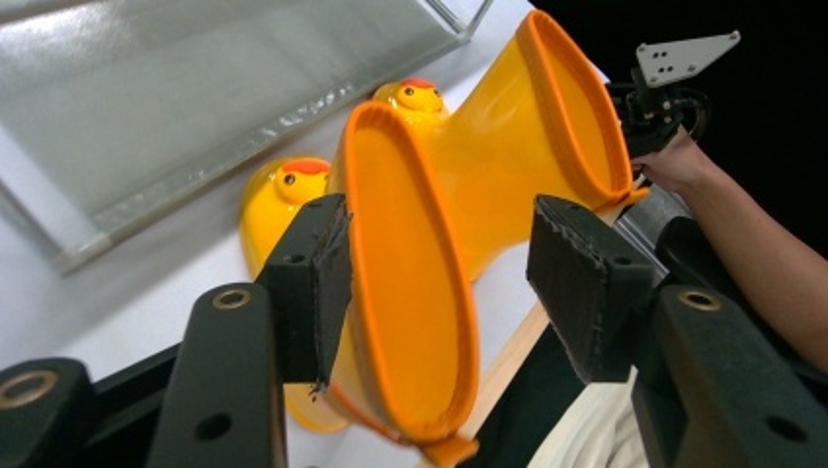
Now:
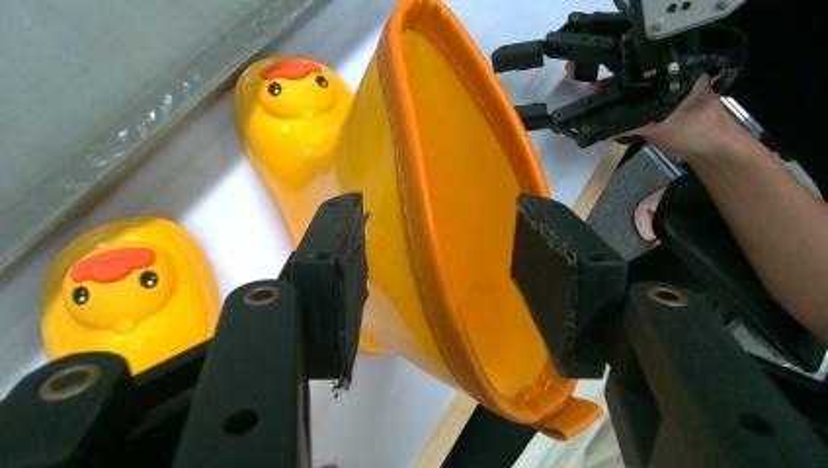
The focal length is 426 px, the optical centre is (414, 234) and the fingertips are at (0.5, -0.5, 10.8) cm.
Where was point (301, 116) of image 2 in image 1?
[423, 109]
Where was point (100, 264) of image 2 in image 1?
[304, 164]
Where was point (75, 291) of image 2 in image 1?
[287, 176]
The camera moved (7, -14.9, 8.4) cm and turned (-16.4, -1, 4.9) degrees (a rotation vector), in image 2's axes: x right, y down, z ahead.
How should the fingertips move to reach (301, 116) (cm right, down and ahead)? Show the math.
Match in image 1: (423, 109)
Lens distortion: small
Corrected for the turn = (423, 109) rotated by (16.4, 1, -4.9) degrees = (414, -41)
Disparity in y = -41 - 116 = -157 px
Pixels from centre = -41 - 234 = -275 px
Depth = (focal length * move down - pixels from centre * move ahead) / disparity = (426 * (-14.9) - (-275) * 8.4) / (-157) = (-6347.4 - (-2310)) / (-157) = -4037.4 / (-157) = 25.7 cm
Right of the camera = (x - centre x) * depth / focal length = (301 - 414) * 25.7 / 426 = -6.8 cm
Down from the camera = (y - centre y) * depth / focal length = (116 - 234) * 25.7 / 426 = -7.1 cm
From the fingertips = (right, down, depth) - fingertips = (-6.8, -7.1, 25.7) - (0.5, -0.5, 10.8) = (-7.3, -6.6, 14.9) cm
Would closing now pinch that exact spot? no
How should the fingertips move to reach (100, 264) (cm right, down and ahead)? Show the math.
Match in image 1: (304, 164)
Lens distortion: small
Corrected for the turn = (304, 164) rotated by (16.4, 1, -4.9) degrees = (291, 40)
Disparity in y = 40 - 264 = -224 px
Pixels from centre = 40 - 234 = -194 px
Depth = (focal length * move down - pixels from centre * move ahead) / disparity = (426 * (-14.9) - (-194) * 8.4) / (-224) = (-6347.4 - (-1629.6)) / (-224) = -4717.8 / (-224) = 21.1 cm
Right of the camera = (x - centre x) * depth / focal length = (100 - 414) * 21.1 / 426 = -15.6 cm
Down from the camera = (y - centre y) * depth / focal length = (264 - 234) * 21.1 / 426 = 1.5 cm
From the fingertips = (right, down, depth) - fingertips = (-15.6, 1.5, 21.1) - (0.5, -0.5, 10.8) = (-16.1, 2.0, 10.3) cm
Would closing now pinch that exact spot? no
